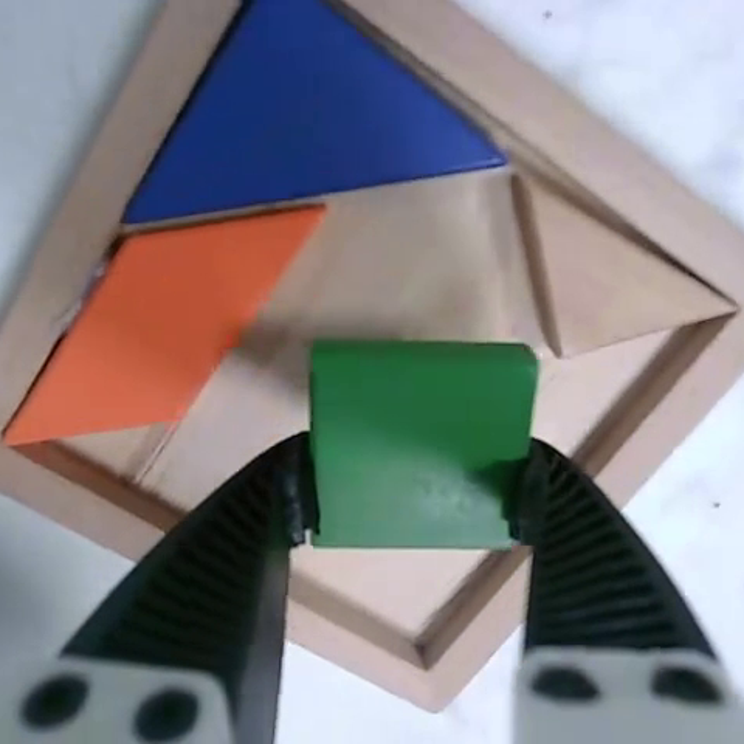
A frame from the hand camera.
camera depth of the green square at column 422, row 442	12 centimeters
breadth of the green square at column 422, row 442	4 centimeters
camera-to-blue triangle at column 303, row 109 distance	12 centimeters
